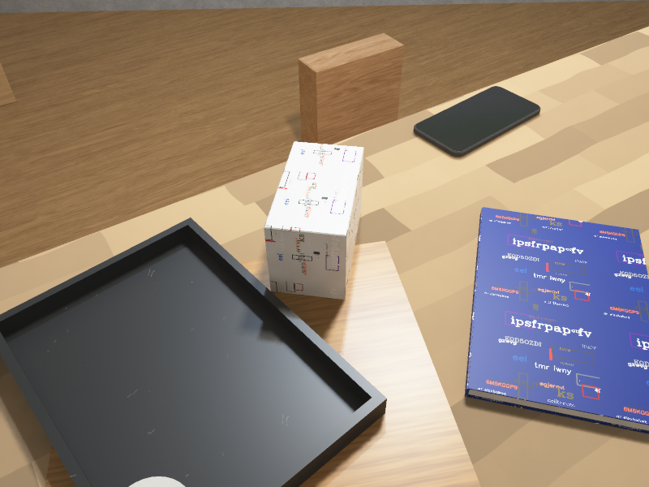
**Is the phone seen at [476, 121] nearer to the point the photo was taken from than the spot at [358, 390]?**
Nope

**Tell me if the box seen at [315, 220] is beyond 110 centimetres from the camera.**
Nope

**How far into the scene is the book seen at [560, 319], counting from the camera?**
In this image, the depth of the book seen at [560, 319] is roughly 47.6 centimetres.

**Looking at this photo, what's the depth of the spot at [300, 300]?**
The spot at [300, 300] has a depth from the camera of 50.6 centimetres.

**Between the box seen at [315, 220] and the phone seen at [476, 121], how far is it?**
Between the phone seen at [476, 121] and the box seen at [315, 220], the distance is 32.5 centimetres.

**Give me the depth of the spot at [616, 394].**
Looking through the camera, the spot at [616, 394] is about 42.6 centimetres away.

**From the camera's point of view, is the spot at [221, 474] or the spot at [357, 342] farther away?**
Of the two, the spot at [357, 342] and the spot at [221, 474], the farther is the spot at [357, 342].

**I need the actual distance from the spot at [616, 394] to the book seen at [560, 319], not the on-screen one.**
The distance of the spot at [616, 394] from the book seen at [560, 319] is about 7.2 centimetres.

